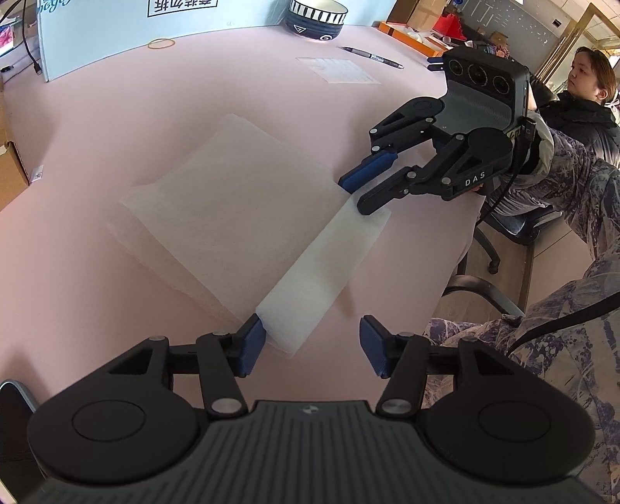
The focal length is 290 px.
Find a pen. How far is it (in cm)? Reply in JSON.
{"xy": [371, 56], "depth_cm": 48.8}
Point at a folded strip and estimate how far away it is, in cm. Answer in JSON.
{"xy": [329, 264], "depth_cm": 20.8}
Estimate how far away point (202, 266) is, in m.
0.178
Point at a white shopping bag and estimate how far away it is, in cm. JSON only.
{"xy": [232, 202], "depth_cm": 21.0}
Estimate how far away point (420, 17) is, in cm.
90.8
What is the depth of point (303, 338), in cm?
17.5
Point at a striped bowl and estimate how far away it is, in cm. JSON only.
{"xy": [316, 17], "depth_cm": 40.2}
